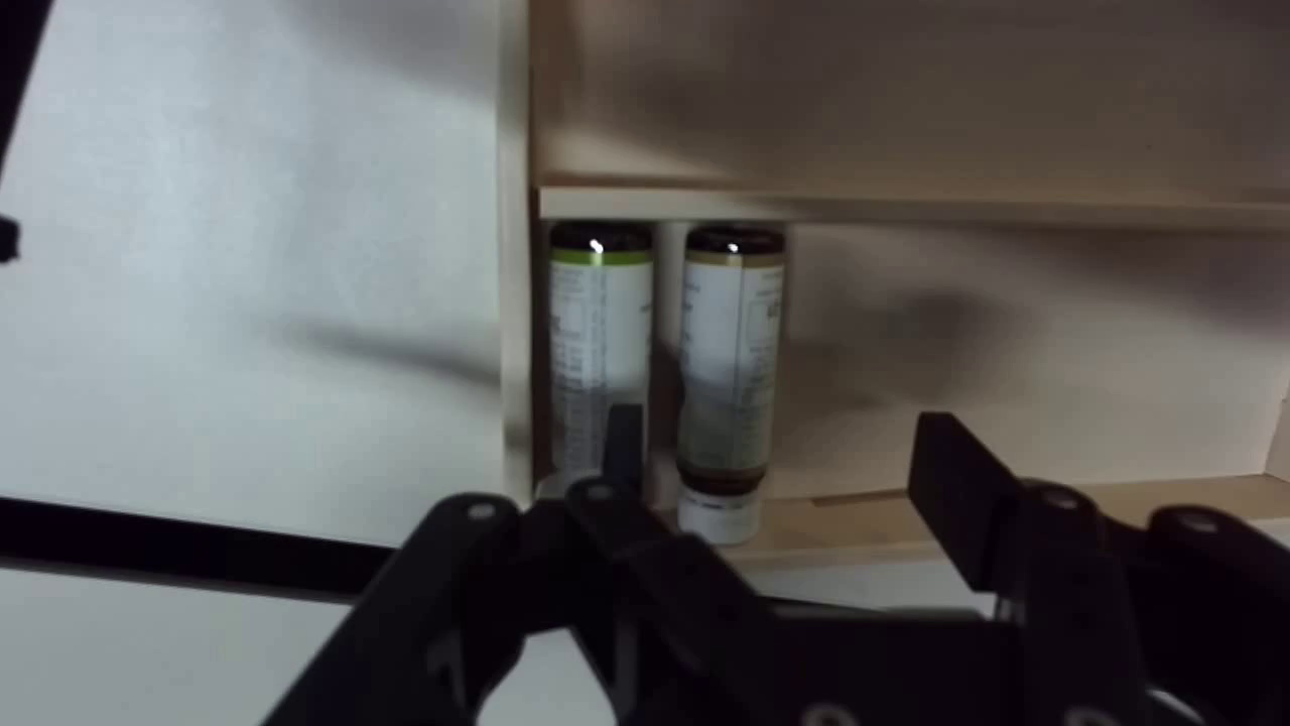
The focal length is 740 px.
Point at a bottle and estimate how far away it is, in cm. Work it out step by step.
Location: (732, 304)
Endpoints: (683, 383), (773, 387)
Apparent span = sqrt((773 - 683)^2 + (387 - 383)^2) = 90 px
True span ≈ 2.2 cm
Distance = focal length * true span / apparent span = 740 * 2.2 / 90 = 18.1 cm
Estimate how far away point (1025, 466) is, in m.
0.23
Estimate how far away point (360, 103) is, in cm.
16.3
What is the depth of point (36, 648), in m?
0.18
